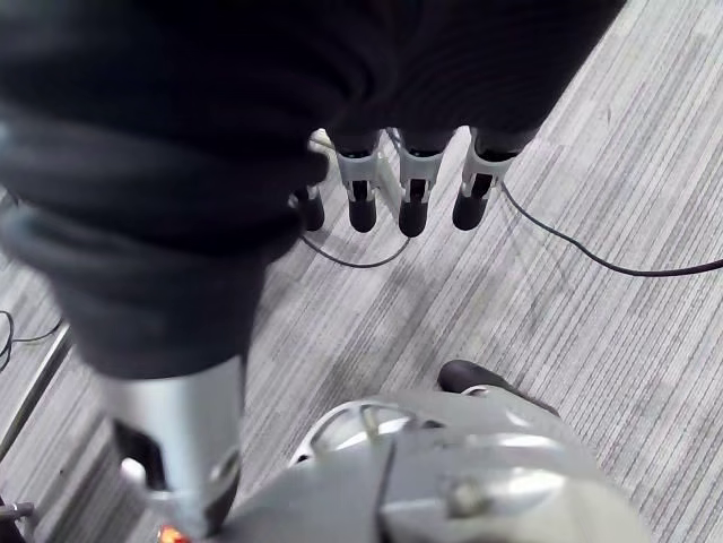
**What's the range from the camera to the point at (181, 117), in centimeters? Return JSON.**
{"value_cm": 4.5}

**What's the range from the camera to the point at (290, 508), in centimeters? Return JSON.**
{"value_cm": 12.7}

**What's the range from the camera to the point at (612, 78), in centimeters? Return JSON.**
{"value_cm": 61.8}

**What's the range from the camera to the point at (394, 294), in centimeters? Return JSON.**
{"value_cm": 62.8}

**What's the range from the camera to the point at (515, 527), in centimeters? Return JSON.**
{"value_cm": 13.5}

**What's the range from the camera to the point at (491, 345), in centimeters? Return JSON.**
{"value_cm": 56.4}

